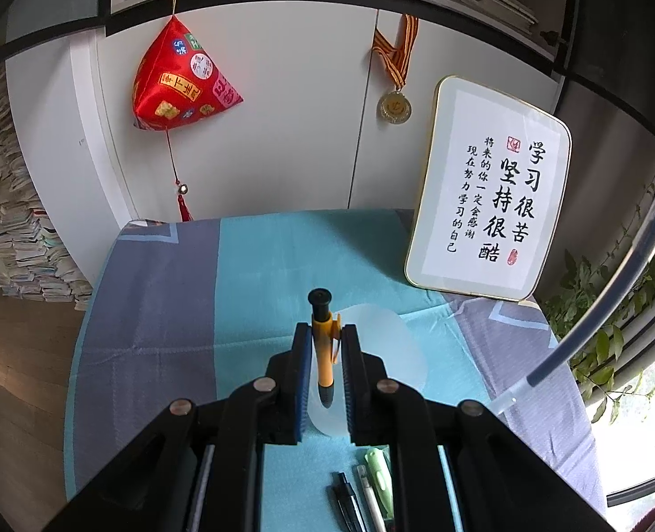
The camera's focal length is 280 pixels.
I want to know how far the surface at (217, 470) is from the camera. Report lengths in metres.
Roughly 0.045 meters.

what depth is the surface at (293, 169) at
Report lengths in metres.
Roughly 0.539 meters.

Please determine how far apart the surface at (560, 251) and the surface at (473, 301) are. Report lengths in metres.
Roughly 0.544 meters.

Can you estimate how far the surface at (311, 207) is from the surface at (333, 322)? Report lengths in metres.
Roughly 0.528 meters.

